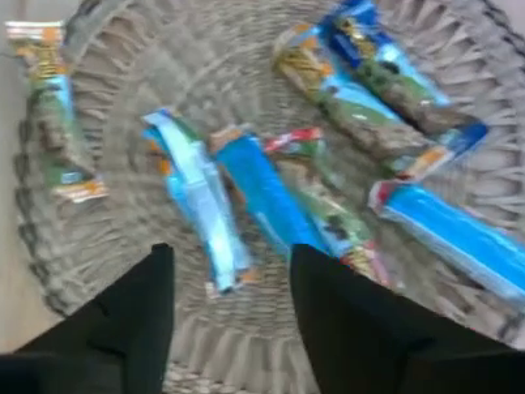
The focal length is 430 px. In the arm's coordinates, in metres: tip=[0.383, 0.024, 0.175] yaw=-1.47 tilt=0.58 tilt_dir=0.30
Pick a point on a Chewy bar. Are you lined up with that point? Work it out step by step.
Chewy bar: at (507, 268)
Going straight down, the gripper lands at: (251, 277)
Offset right in the picture ≈ 0.150 m
Offset up in the picture ≈ 0.005 m
Picture right, in the arm's axes = (cos(yaw), sin(yaw)) = (cos(-1.47), sin(-1.47)) = (0.101, -0.995)
Picture up, in the arm's axes = (-sin(yaw), cos(yaw)) = (0.995, 0.101)
Move = offset right * picture right + offset up * picture up = 0.150 * (0.101, -0.995) + 0.005 * (0.995, 0.101) = (0.020, -0.149) m
New position = tip + move = (0.383, 0.024) + (0.020, -0.149) = (0.403, -0.125) m
Length of the move = sqrt(0.020^2 + (-0.149)^2) = 0.150 m
Lined up (within 0.02 m)? 0.150 >= 0.02, so no
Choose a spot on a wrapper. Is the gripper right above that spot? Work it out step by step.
Wrapper: at (71, 178)
Going straight down, the gripper lands at: (251, 277)
Offset right in the picture ≈ -0.117 m
Offset up in the picture ≈ 0.063 m
Picture right, in the arm's axes = (cos(yaw), sin(yaw)) = (cos(-1.47), sin(-1.47)) = (0.101, -0.995)
Picture up, in the arm's axes = (-sin(yaw), cos(yaw)) = (0.995, 0.101)
Move = offset right * picture right + offset up * picture up = -0.117 * (0.101, -0.995) + 0.063 * (0.995, 0.101) = (0.051, 0.123) m
New position = tip + move = (0.383, 0.024) + (0.051, 0.123) = (0.434, 0.147) m
Length of the move = sqrt(0.051^2 + 0.123^2) = 0.133 m
Lined up (within 0.02 m)? 0.133 >= 0.02, so no
